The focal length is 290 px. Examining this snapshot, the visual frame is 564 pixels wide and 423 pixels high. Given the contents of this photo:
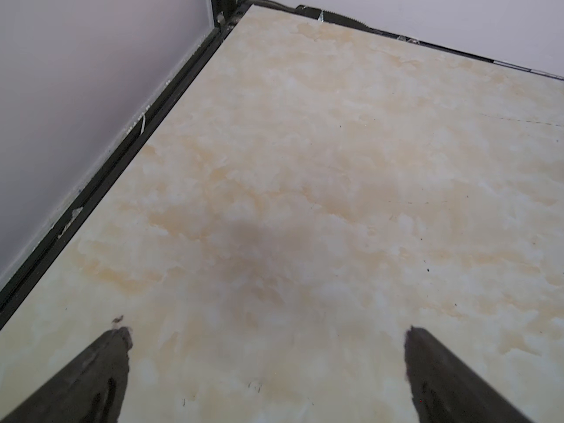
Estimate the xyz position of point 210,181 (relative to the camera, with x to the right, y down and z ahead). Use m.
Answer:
(-0.066, -0.027, 0.262)

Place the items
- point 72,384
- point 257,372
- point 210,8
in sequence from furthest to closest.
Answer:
1. point 210,8
2. point 257,372
3. point 72,384

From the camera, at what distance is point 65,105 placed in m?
0.252

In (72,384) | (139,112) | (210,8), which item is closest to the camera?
(72,384)

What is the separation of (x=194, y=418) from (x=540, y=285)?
26.4cm

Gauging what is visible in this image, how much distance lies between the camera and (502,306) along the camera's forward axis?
9.22 inches

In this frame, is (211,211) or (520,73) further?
(520,73)

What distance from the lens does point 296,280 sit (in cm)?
23.0

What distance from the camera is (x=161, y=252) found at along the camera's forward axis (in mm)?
229

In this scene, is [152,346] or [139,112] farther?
[139,112]

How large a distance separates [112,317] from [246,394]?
0.104 metres

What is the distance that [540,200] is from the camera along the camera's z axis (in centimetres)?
28.1

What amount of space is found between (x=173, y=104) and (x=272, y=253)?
0.644 feet

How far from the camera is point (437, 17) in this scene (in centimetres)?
36.9

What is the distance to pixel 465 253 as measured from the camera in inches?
9.88

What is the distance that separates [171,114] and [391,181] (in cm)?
22.9

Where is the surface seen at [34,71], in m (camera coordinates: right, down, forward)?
(-0.205, -0.108, 0.218)

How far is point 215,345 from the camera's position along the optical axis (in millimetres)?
205

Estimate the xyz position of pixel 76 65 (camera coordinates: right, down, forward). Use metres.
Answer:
(-0.192, -0.126, 0.247)

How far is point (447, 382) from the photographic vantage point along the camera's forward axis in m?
0.083

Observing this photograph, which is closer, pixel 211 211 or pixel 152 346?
pixel 152 346

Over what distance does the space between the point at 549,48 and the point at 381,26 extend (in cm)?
19.5

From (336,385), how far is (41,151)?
0.983 feet
